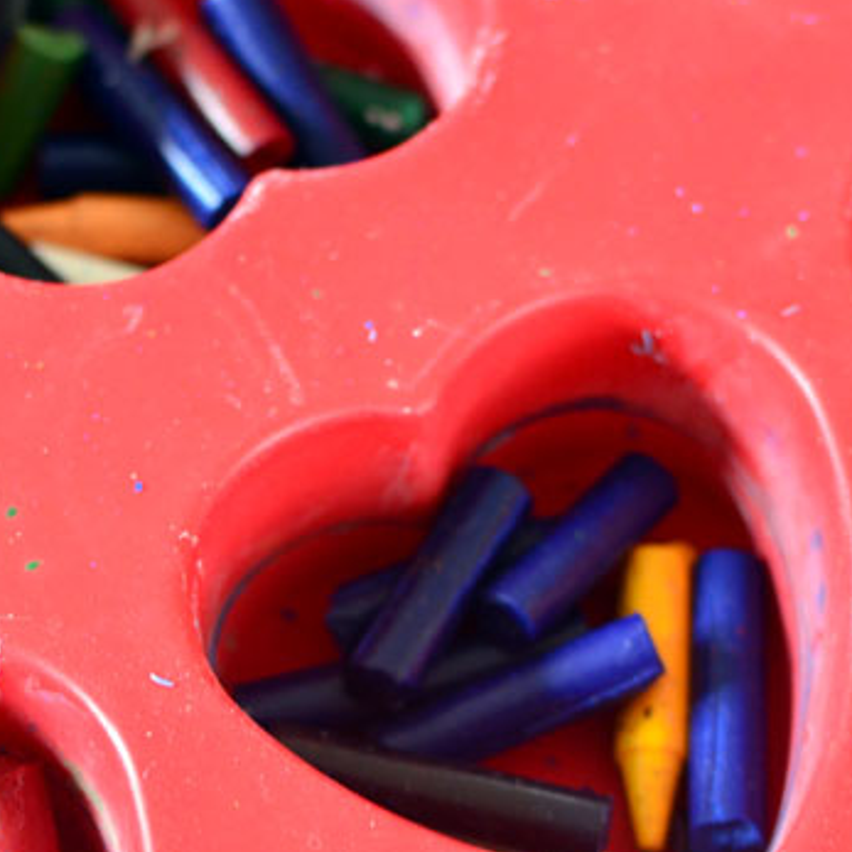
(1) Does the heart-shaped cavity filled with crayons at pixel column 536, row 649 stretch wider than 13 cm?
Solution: no
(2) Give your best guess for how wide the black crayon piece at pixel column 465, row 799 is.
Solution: The black crayon piece at pixel column 465, row 799 is roughly 0.8 cm across.
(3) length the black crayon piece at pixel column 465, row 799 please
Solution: The real-world length of the black crayon piece at pixel column 465, row 799 comes to approximately 3.7 cm.
